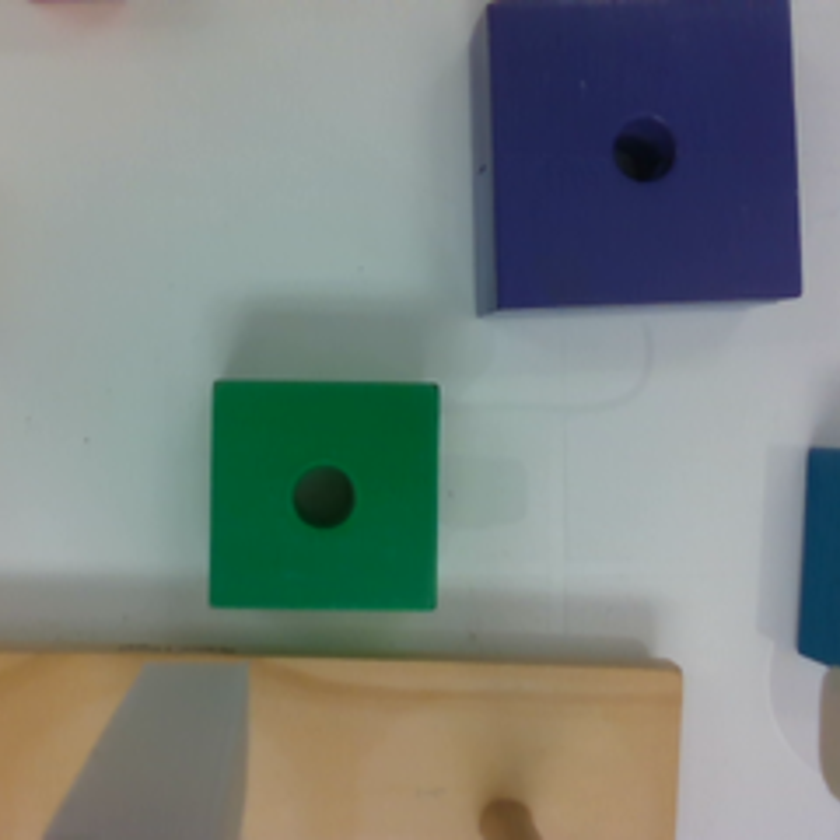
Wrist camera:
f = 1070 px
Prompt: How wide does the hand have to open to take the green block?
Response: 56 mm

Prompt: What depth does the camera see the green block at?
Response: 270 mm

